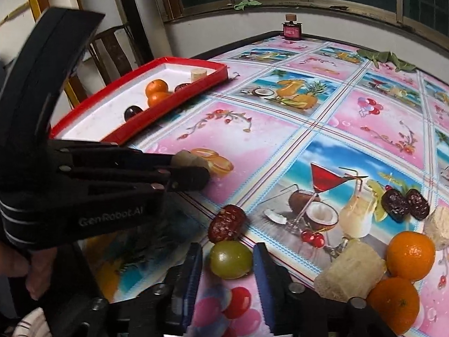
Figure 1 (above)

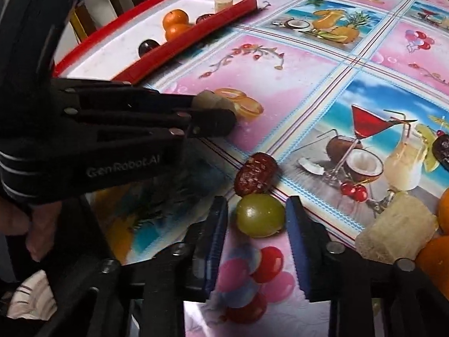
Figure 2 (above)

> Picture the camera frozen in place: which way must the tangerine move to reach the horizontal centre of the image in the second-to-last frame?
Left.
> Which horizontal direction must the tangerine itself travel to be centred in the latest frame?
Left.
